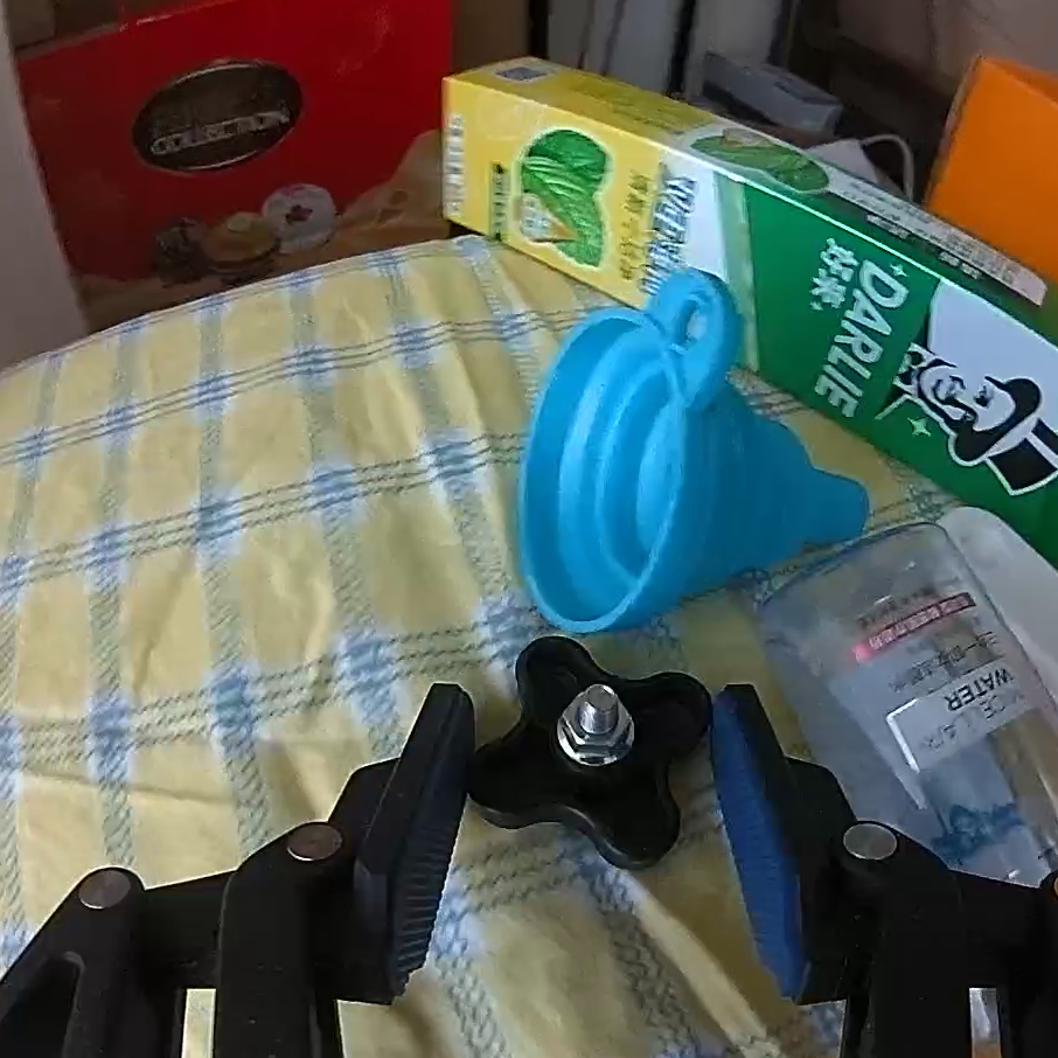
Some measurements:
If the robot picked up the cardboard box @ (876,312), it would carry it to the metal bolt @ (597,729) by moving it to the left in the frame.
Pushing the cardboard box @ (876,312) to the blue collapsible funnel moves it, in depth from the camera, closer
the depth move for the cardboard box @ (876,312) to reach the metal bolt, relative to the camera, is closer
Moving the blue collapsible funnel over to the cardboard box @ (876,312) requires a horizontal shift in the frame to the right.
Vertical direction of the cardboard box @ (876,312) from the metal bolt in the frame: up
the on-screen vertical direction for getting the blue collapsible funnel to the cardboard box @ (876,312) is up
